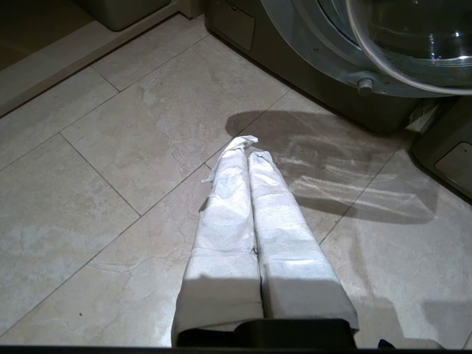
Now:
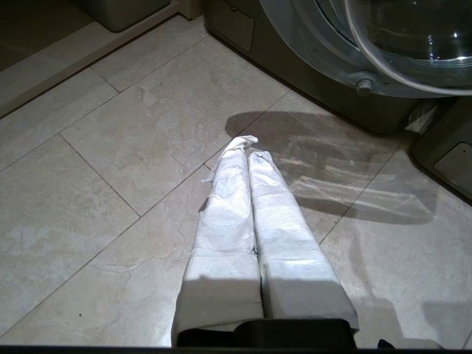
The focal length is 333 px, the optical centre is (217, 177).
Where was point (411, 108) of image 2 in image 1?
[412, 107]
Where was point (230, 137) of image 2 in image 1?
[230, 136]
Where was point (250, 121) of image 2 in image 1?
[251, 120]
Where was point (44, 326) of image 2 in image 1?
[45, 326]
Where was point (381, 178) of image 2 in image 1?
[382, 177]
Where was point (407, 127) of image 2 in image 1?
[408, 126]
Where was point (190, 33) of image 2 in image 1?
[190, 32]
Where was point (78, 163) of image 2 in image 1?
[79, 162]
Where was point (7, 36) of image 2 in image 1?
[7, 35]
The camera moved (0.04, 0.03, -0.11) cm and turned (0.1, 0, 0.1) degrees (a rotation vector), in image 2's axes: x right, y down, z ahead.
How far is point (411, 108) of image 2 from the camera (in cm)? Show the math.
Match in image 1: (412, 107)
Lens distortion: small
Corrected for the turn = (412, 107) rotated by (-0.1, 0, -0.1) degrees = (412, 107)
Parallax in x = 412 - 411 = 1 px, too small to triangulate
Estimated depth ≈ 82.4 cm
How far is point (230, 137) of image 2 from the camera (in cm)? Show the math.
Match in image 1: (230, 136)
Lens distortion: small
Corrected for the turn = (230, 136) rotated by (-0.1, 0, -0.1) degrees = (230, 137)
Parallax in x = 230 - 230 = 0 px, too small to triangulate
Estimated depth ≈ 89.5 cm
